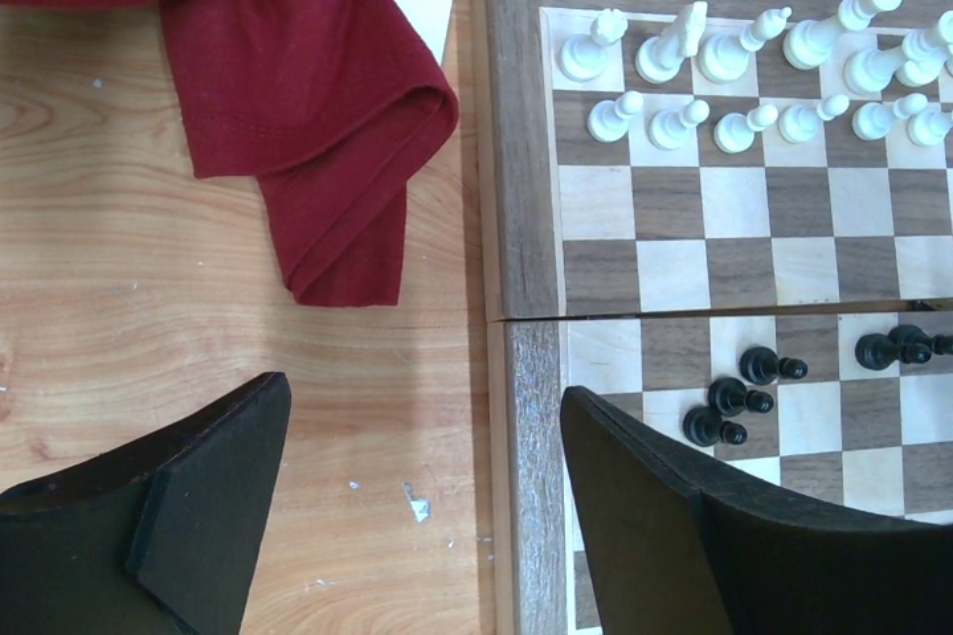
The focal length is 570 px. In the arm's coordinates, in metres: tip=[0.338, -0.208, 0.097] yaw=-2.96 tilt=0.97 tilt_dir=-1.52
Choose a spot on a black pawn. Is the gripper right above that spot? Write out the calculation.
Black pawn: pixel (760, 364)
Going straight down, the gripper lands at: (387, 385)
Offset right in the picture ~ 0.145 m
Offset up in the picture ~ 0.011 m
Picture right, in the arm's axes = (cos(yaw), sin(yaw)) = (cos(-2.96), sin(-2.96)) = (-0.984, -0.181)
Picture up, in the arm's axes = (-sin(yaw), cos(yaw)) = (0.181, -0.984)
Move = offset right * picture right + offset up * picture up = 0.145 * (-0.984, -0.181) + 0.011 * (0.181, -0.984) = (-0.141, -0.037) m
Goal = tip + move = (0.338, -0.208) + (-0.141, -0.037) = (0.197, -0.245) m
Length of the move = sqrt((-0.141)**2 + (-0.037)**2) = 0.146 m
Lined up (within 0.02 m)? 0.146 >= 0.02, so no
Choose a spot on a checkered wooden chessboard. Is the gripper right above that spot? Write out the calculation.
Checkered wooden chessboard: pixel (830, 218)
Going straight down, the gripper lands at: (387, 385)
Offset right in the picture ~ 0.183 m
Offset up in the picture ~ 0.073 m
Picture right, in the arm's axes = (cos(yaw), sin(yaw)) = (cos(-2.96), sin(-2.96)) = (-0.984, -0.181)
Picture up, in the arm's axes = (-sin(yaw), cos(yaw)) = (0.181, -0.984)
Move = offset right * picture right + offset up * picture up = 0.183 * (-0.984, -0.181) + 0.073 * (0.181, -0.984) = (-0.167, -0.105) m
Goal = tip + move = (0.338, -0.208) + (-0.167, -0.105) = (0.171, -0.313) m
Length of the move = sqrt((-0.167)**2 + (-0.105)**2) = 0.197 m
Lined up (within 0.02 m)? 0.197 >= 0.02, so no
